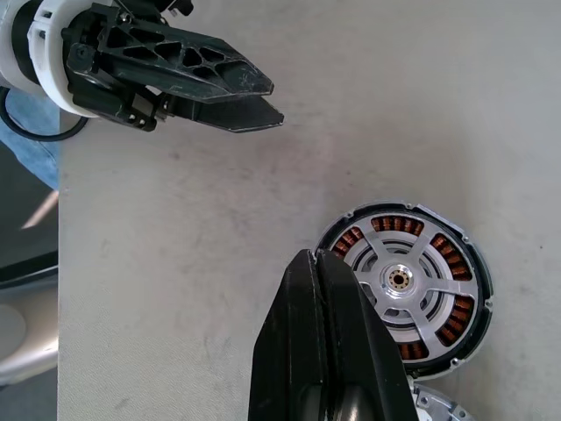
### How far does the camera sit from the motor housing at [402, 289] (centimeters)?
The depth is 15cm.

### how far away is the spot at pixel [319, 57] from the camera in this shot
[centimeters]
28cm from the camera.

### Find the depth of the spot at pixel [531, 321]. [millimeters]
174mm, roughly.

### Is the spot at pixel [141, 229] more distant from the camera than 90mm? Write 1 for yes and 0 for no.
1

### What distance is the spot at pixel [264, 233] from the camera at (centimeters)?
It's roughly 22cm from the lens.

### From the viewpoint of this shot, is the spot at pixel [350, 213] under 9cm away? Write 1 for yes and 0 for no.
0

